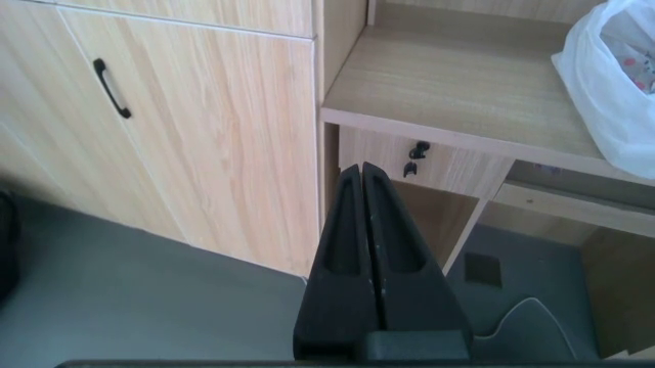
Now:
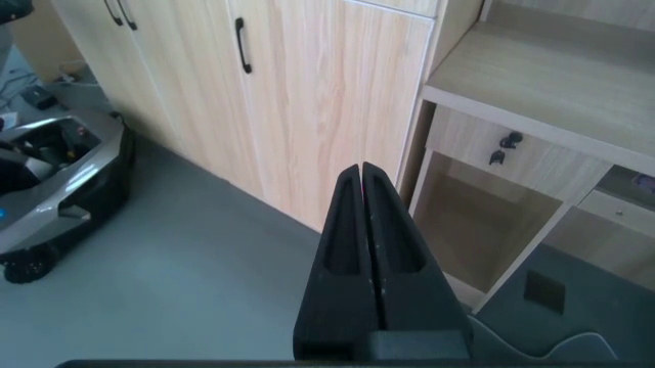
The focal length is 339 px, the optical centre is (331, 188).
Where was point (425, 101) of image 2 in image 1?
[326, 124]
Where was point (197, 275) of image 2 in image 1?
[124, 347]
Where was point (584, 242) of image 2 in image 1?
[507, 214]
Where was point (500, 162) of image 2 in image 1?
[414, 172]
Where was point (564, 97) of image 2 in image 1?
[460, 98]
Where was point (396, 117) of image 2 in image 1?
[301, 142]
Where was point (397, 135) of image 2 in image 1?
[307, 160]
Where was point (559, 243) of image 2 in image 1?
[485, 221]
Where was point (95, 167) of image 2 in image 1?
out of view
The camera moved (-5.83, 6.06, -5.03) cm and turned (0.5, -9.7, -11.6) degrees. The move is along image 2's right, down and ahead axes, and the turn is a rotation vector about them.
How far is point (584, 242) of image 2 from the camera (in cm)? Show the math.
Match in image 1: (507, 214)
Lens distortion: small
Corrected for the turn = (507, 214) rotated by (-0.5, 9.7, 11.6) degrees = (577, 265)
Shift in y = 265 − 242 = 23 px
Pixels from centre = 265 − 188 = 77 px
Depth = (focal length × move down − pixels from centre × move ahead) / shift = (339 × 6.06 − 77 × (-5.03)) / 23 = (2054.34 − (-387.31)) / 23 = 2441.65 / 23 = 106.2 cm
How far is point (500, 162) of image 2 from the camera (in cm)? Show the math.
Match in image 1: (414, 172)
Lens distortion: small
Corrected for the turn = (414, 172) rotated by (-0.5, 9.7, 11.6) degrees = (479, 198)
Shift in y = 198 − 162 = 36 px
Pixels from centre = 198 − 188 = 10 px
Depth = (focal length × move down − pixels from centre × move ahead) / shift = (339 × 6.06 − 10 × (-5.03)) / 36 = (2054.34 − (-50.3)) / 36 = 2104.64 / 36 = 58.5 cm
